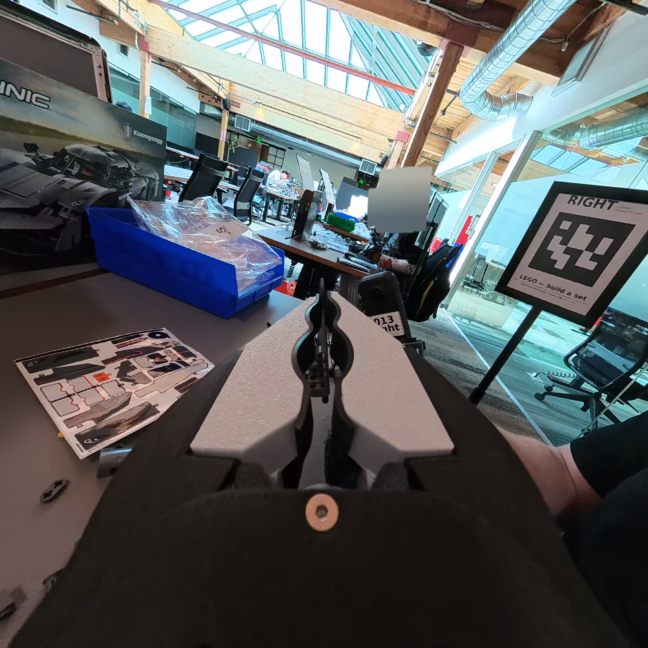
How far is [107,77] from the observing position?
1.982 feet

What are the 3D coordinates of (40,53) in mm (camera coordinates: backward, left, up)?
(-530, 553, 528)

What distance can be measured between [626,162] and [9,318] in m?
5.02

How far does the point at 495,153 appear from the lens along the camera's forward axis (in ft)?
13.91

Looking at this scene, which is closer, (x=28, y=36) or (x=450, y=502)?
(x=450, y=502)

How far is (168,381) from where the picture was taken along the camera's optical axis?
0.29 meters

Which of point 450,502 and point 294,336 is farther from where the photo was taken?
point 294,336

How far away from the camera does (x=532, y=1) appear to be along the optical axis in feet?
6.66

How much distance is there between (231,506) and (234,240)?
1.831ft

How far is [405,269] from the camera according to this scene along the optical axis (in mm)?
1925

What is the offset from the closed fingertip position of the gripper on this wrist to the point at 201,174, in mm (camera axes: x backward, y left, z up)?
(-1895, 921, 1111)

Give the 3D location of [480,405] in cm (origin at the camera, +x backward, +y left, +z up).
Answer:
(-201.4, -116.2, -60.6)

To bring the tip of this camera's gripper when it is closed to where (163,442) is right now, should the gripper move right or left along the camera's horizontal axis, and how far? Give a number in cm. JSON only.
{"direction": "left", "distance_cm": 3.9}

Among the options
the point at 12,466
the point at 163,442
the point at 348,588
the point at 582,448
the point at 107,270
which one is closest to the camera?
the point at 348,588

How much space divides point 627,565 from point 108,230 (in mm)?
757

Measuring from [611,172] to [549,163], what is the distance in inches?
44.99

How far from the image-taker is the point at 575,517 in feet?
1.03

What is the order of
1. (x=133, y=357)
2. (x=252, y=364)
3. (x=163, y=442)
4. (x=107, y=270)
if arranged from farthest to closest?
(x=107, y=270) > (x=133, y=357) > (x=252, y=364) > (x=163, y=442)

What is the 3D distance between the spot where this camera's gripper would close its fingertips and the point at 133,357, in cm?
28.4

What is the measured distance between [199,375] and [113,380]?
81 millimetres

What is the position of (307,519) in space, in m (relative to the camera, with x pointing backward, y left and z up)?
(-0.049, 0.003, -0.035)

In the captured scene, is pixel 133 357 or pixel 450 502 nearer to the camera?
pixel 450 502

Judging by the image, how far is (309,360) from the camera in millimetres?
108

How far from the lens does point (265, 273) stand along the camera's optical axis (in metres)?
0.54

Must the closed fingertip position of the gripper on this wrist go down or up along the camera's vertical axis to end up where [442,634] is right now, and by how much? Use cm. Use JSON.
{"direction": "down", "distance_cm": 5.8}

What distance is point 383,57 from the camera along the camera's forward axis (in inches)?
187.51
